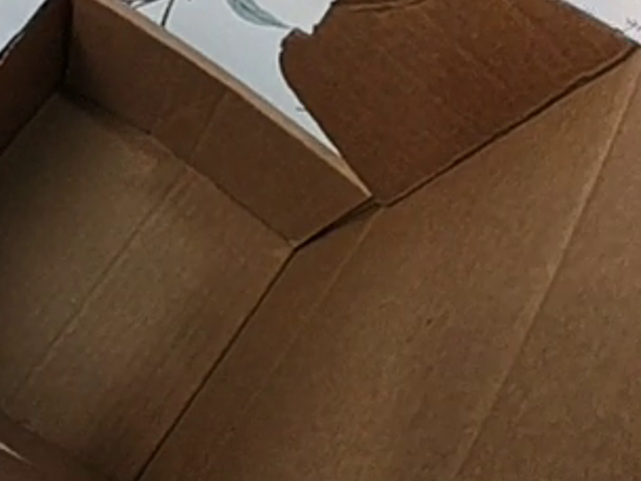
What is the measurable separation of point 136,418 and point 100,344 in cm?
2.5

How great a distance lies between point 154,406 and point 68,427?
1.09 inches

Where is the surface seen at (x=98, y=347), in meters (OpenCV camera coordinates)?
(-0.068, 0.033, 0.212)

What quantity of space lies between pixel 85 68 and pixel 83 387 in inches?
3.86

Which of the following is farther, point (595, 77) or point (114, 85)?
point (114, 85)

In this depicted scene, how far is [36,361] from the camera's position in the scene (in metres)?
0.205

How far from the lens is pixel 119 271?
0.719 ft

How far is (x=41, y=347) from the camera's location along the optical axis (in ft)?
0.676

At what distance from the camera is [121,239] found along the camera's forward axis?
0.726 ft

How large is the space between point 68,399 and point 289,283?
7.6cm

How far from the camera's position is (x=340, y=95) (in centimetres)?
15.4

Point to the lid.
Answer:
[583, 385]

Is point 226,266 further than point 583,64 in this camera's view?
Yes

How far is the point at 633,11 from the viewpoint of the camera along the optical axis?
345 mm

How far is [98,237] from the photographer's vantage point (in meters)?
0.219

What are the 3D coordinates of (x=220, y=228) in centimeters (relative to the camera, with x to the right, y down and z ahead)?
(-3.3, -0.4, 23.3)

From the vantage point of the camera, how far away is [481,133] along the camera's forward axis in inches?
5.30
